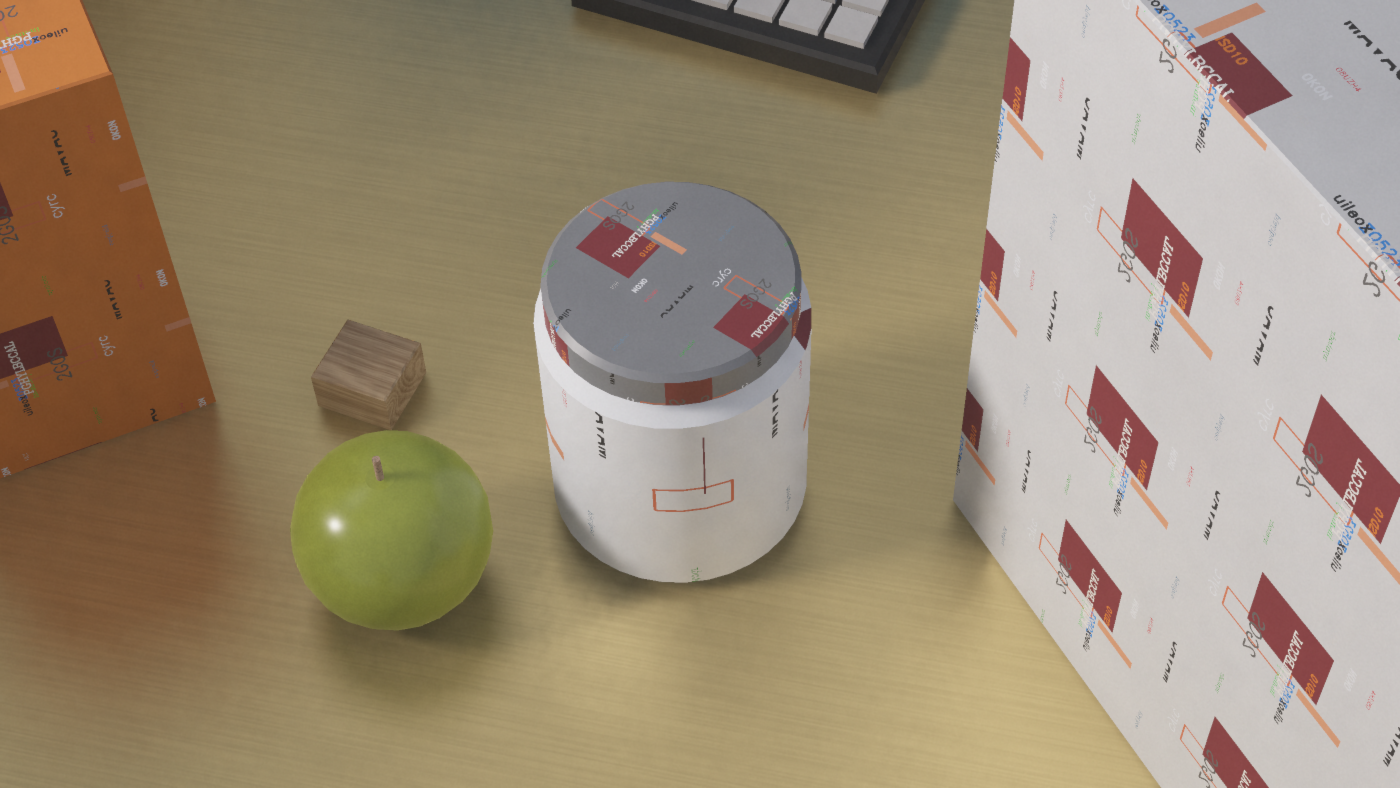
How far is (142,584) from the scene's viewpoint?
0.766 m

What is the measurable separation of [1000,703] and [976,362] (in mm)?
111

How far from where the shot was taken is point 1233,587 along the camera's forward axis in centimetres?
61.4

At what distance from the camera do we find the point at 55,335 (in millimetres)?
751

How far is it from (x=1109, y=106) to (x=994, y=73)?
0.333 m

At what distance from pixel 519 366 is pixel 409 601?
0.416 feet

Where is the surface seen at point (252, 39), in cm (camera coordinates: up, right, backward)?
(14.1, -17.8, -91.9)

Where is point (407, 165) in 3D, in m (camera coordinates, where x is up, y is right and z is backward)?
(0.087, -0.111, -0.877)

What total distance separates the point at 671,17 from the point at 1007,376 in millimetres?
274

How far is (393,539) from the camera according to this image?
71.0 centimetres

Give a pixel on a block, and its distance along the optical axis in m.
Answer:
(369, 374), 0.794 m

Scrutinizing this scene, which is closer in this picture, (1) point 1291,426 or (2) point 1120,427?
(1) point 1291,426

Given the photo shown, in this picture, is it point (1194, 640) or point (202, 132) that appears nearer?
point (1194, 640)

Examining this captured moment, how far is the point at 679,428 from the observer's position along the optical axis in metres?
0.687

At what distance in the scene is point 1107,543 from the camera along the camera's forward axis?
678mm

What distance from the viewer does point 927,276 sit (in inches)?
33.03

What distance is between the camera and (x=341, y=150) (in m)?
0.882
